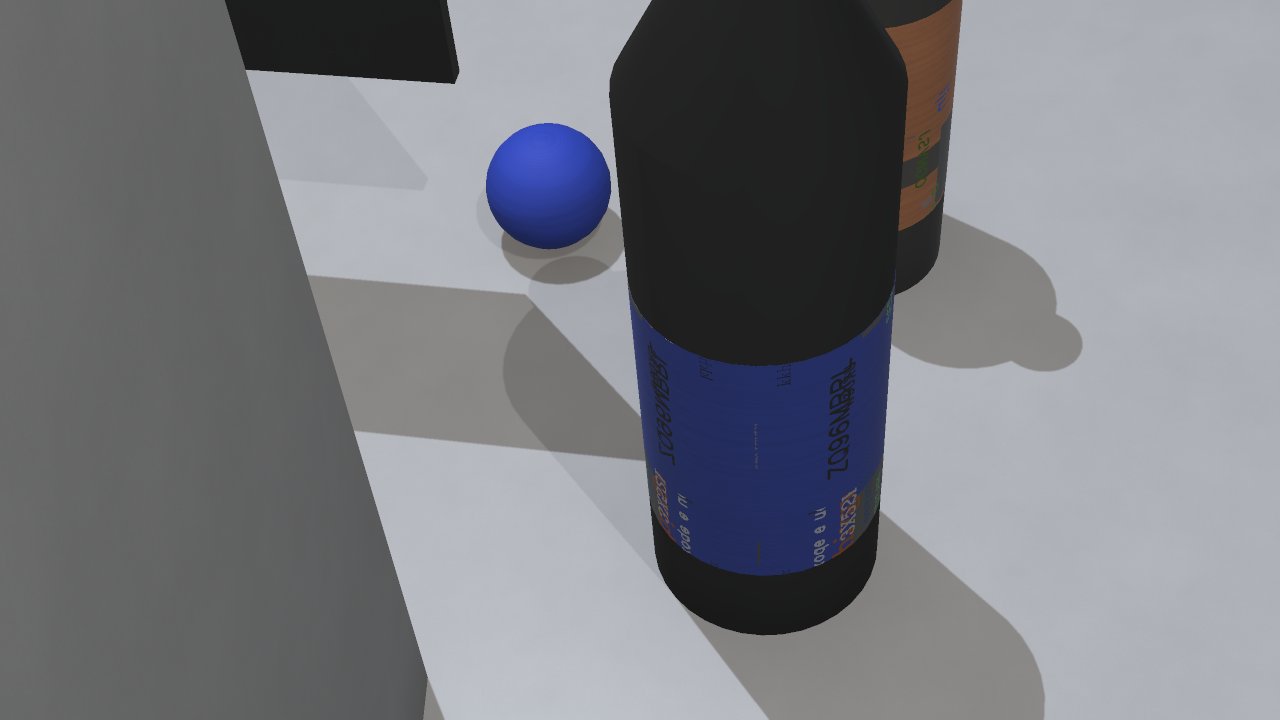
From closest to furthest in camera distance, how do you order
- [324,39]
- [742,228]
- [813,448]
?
[742,228] < [813,448] < [324,39]

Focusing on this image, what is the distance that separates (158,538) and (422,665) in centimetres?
29.4

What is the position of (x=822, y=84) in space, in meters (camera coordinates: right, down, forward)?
(0.050, -0.076, 0.472)

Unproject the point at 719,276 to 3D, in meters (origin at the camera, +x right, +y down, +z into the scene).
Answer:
(0.024, -0.025, 0.509)

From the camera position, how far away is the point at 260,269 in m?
0.439

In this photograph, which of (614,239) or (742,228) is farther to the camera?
(614,239)

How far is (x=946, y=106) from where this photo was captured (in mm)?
702

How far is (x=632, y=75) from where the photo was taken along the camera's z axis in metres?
0.492

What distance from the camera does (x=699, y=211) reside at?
0.491 metres

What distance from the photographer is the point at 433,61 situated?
0.699m

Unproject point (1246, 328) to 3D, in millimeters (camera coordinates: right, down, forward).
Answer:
(260, -14, 737)

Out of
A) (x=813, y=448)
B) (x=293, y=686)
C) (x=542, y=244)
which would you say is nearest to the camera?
(x=293, y=686)

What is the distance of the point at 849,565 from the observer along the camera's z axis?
2.091ft

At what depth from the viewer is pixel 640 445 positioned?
71.6cm

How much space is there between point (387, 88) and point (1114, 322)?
38.3 cm

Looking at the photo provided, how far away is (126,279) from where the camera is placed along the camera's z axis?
34.2 cm

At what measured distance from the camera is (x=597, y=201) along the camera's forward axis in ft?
2.520

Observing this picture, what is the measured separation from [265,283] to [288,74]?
1.569ft

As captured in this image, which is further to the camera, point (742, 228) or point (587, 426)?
point (587, 426)

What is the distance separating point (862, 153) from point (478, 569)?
0.273 m

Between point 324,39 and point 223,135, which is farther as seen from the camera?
point 324,39

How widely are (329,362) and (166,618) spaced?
0.159 m

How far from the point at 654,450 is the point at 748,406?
64 mm
